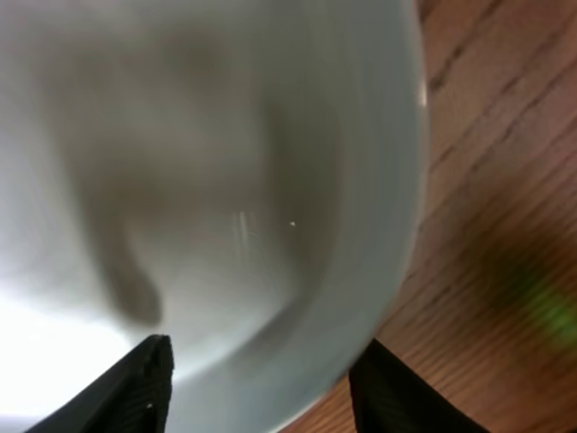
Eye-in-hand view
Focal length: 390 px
[request] am i right that the point at (314,415) is further from camera than the point at (46,308)
[reply] yep
[request] am i right that the point at (527,158) is further from camera than the point at (523,385)
[reply] nope
[request] the depth at the point at (438,213)? Reply in plain English.
[reply] Depth: 94 millimetres.
[request] Quick one: depth of the point at (396,73)? Reply in plain English.
[reply] Somewhere near 77 millimetres.
[request] Please verify whether the lens is less than 41 millimetres from the point at (254,229).
[reply] nope
[request] How far is it from the point at (438,213) over to the point at (254,229)? Reply in plain English.
[reply] 43 millimetres
[request] Could you work out the distance between the point at (396,73) and the point at (46,308)? Reply in plain English.
[reply] Around 103 millimetres, point to point.
